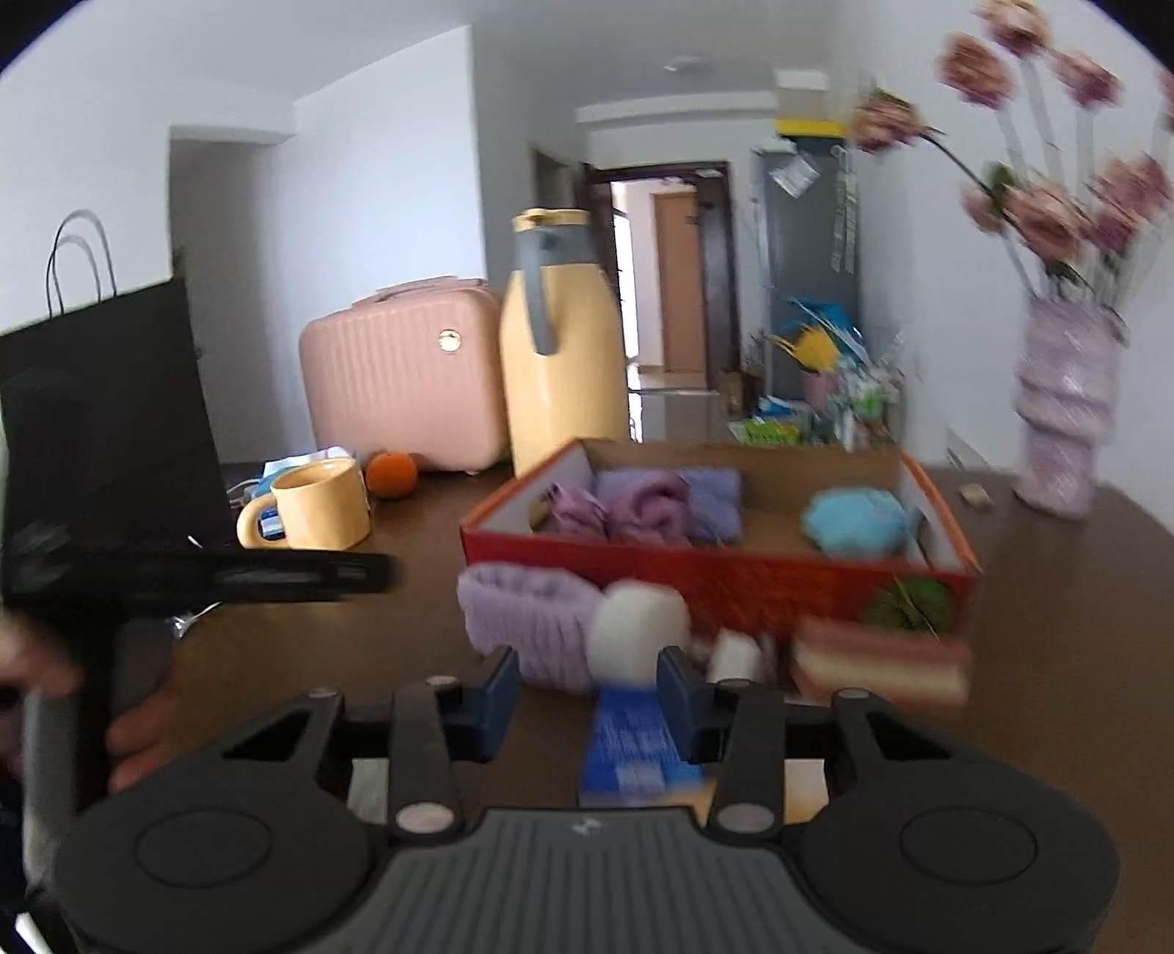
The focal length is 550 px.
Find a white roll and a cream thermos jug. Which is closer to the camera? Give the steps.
White roll: at (635, 635), depth ≈ 27.5 cm
Cream thermos jug: at (561, 352), depth ≈ 54.0 cm
Compare the depths: 27.5 < 54.0
Answer: white roll
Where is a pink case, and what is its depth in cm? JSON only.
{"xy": [407, 374], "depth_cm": 64.2}
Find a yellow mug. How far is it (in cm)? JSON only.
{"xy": [319, 506], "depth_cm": 49.4}
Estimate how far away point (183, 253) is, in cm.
316.3
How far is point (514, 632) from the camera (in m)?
0.306
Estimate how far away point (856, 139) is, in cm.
35.2
